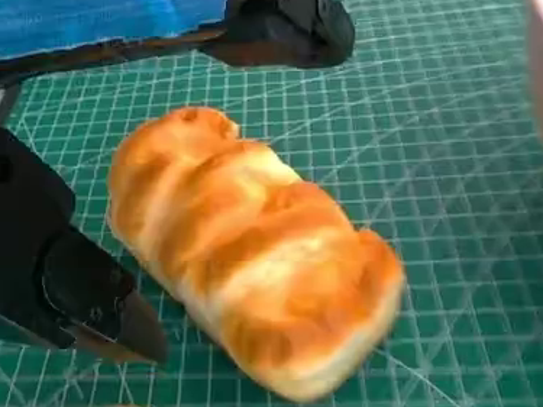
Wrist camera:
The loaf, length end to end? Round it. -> 0.11 m.
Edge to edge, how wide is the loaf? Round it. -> 0.05 m.
